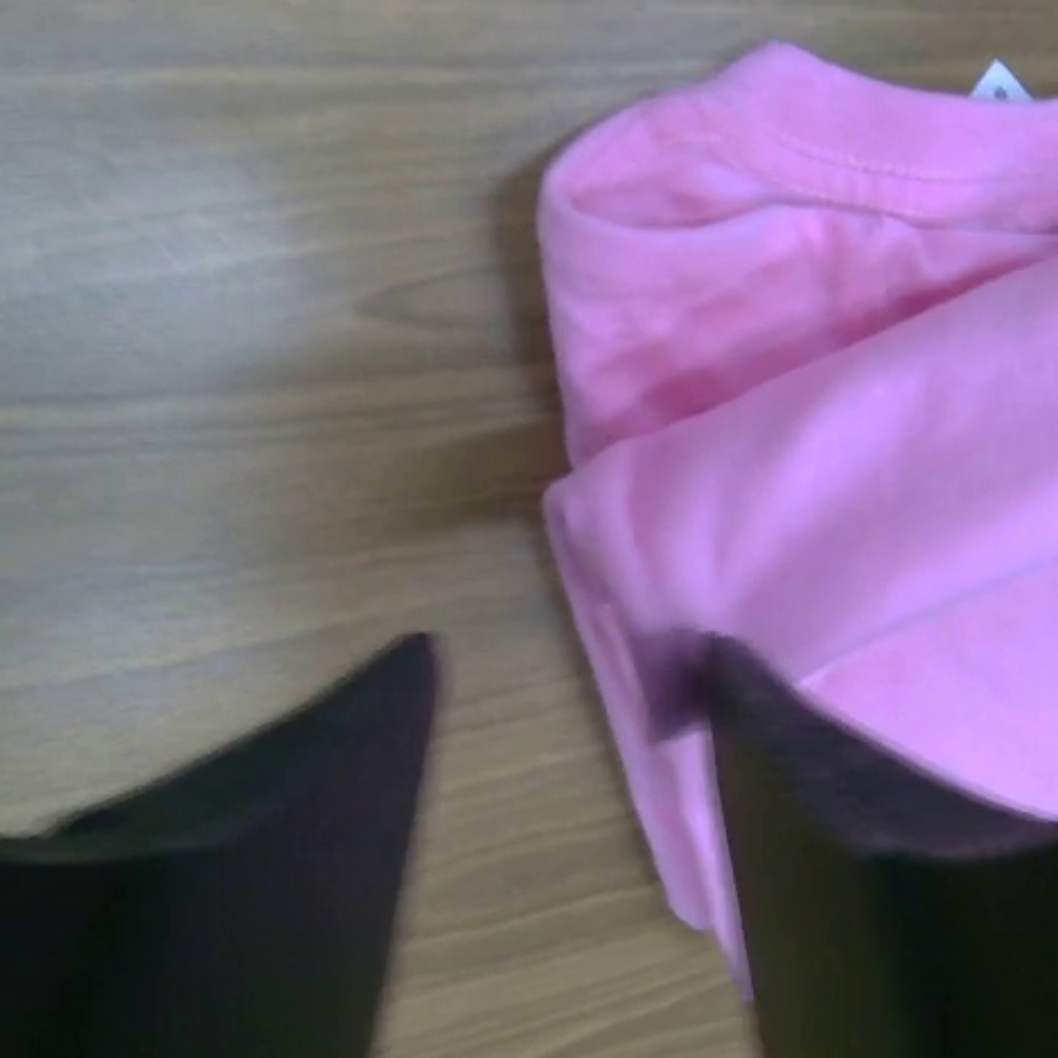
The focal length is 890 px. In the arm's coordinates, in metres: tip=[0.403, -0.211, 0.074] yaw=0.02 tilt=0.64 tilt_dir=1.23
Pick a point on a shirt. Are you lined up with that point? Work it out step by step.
Shirt: pixel (959, 429)
Going straight down, the gripper lands at: (515, 555)
Error right in the picture ≈ 0.074 m
Error up in the picture ≈ 0.035 m
Picture right, in the arm's axes = (cos(yaw), sin(yaw)) = (cos(0.02), sin(0.02)) = (1.000, 0.020)
Picture up, in the arm's axes = (-sin(yaw), cos(yaw)) = (-0.020, 1.000)
Move = error right × picture right + error up × picture up = 0.074 × (1.000, 0.020) + 0.035 × (-0.020, 1.000) = (0.073, 0.036) m
Goal = tip + move = (0.403, -0.211) + (0.073, 0.036) = (0.476, -0.175) m
Length of the move = √(0.073² + 0.036²) = 0.081 m
Lined up (within 0.02 m)? 0.081 ≥ 0.02, so no
